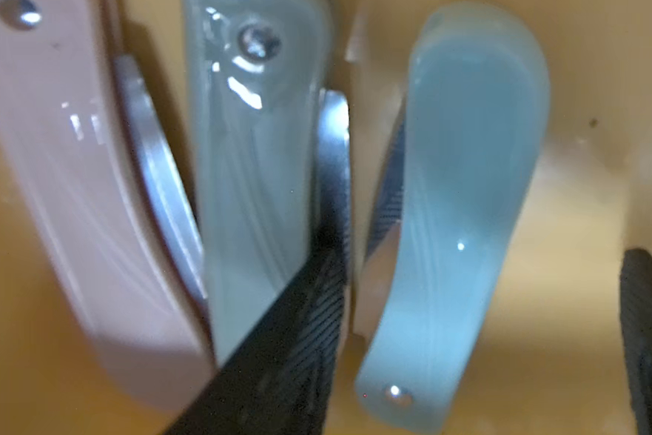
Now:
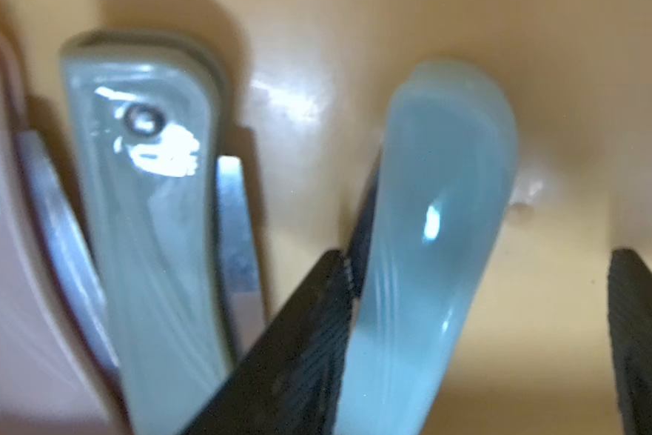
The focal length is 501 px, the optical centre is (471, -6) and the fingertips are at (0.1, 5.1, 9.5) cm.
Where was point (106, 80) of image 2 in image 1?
out of view
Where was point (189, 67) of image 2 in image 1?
out of view
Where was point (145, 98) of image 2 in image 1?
[259, 19]
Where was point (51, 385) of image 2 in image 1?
[145, 312]
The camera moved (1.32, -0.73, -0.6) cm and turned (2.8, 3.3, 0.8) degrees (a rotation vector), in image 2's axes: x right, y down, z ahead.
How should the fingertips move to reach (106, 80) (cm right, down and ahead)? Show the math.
Match in image 1: out of view, so can't triangulate
Depth by eye ≈ 7.8 cm
Right of the camera = (x − centre x) × depth / focal length = (106 − 471) × 7.8 / 501 = -5.7 cm
Down from the camera = (y − centre y) × depth / focal length = (80 − (-6)) × 7.8 / 501 = 1.3 cm
Offset = (right, down, depth) − fingertips = (-5.7, 1.3, 7.8) − (0.1, 5.1, 9.5) = (-5.8, -3.8, -1.7) cm
Between the fingers? no
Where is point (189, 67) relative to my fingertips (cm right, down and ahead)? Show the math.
Match in image 1: out of view, so can't triangulate
Depth by eye ≈ 7.9 cm
Right of the camera = (x − centre x) × depth / focal length = (189 − 471) × 7.9 / 501 = -4.4 cm
Down from the camera = (y − centre y) × depth / focal length = (67 − (-6)) × 7.9 / 501 = 1.2 cm
Offset = (right, down, depth) − fingertips = (-4.4, 1.2, 7.9) − (0.1, 5.1, 9.5) = (-4.5, -3.9, -1.6) cm
Between the fingers? no
